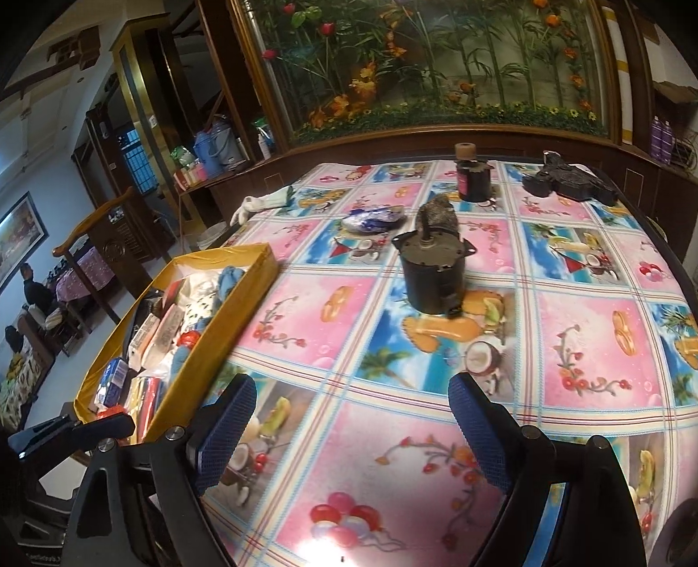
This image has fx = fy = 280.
Question: the depth at the spot at (347,345) (cm)? Just the number.
Answer: 24.1

Question: the depth at the spot at (416,199) (cm)? Just the number.
Answer: 43.9

Question: the depth at the spot at (219,348) (cm)? Just the number.
Answer: 25.6

Question: the depth at the spot at (582,264) (cm)? Just the number.
Answer: 23.1

Question: the depth at the spot at (503,413) (cm)? Just the number.
Answer: 7.5

Question: the depth at the spot at (258,119) (cm)? Just the number.
Answer: 145.1

Question: Depth reading at the spot at (318,408) (cm)? Just the number.
Answer: 19.7

Question: need distance the spot at (582,264) to the spot at (503,413)
[cm] Just the number.
Answer: 27.4

